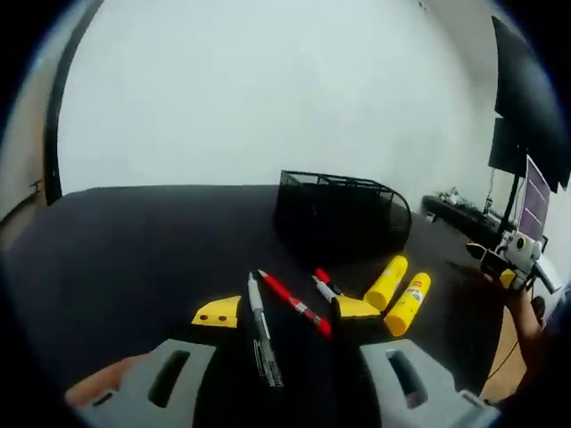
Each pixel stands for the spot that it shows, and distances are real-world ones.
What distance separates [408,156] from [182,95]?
1.015m

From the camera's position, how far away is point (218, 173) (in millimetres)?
517

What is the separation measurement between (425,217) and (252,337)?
141.2 centimetres

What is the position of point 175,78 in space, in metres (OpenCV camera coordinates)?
(-0.310, -0.366, 0.342)

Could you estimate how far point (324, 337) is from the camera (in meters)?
0.142

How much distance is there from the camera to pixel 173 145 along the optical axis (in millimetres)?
425

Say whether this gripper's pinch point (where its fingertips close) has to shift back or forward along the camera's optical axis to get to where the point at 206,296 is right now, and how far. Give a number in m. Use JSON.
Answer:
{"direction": "forward", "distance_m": 0.040}

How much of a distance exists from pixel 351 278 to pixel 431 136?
1.153 m

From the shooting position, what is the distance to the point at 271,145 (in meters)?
0.550

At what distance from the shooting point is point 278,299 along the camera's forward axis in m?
0.181

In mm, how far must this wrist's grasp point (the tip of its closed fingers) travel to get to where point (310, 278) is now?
102

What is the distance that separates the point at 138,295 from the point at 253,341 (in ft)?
0.415

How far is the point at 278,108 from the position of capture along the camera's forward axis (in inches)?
20.05

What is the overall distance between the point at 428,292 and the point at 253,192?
0.454m

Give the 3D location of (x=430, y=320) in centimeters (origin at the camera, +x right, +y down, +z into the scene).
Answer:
(17.2, 13.0, 15.4)

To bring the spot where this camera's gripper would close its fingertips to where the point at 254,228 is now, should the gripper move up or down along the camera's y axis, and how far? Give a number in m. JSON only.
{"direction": "up", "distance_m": 0.026}

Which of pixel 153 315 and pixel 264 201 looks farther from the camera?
pixel 264 201

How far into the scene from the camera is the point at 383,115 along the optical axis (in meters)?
0.663

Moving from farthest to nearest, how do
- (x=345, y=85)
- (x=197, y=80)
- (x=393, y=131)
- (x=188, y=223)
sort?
(x=393, y=131), (x=345, y=85), (x=197, y=80), (x=188, y=223)

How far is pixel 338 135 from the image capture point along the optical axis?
62.9 cm

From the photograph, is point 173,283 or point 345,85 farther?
point 345,85

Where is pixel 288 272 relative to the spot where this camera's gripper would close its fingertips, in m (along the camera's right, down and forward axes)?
(0.001, 0.021, 0.100)

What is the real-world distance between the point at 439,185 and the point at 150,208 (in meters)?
1.639

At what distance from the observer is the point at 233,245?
0.257 meters

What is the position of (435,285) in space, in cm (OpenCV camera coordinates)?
(23.0, 11.3, 21.5)

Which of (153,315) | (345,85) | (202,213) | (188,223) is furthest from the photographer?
(345,85)
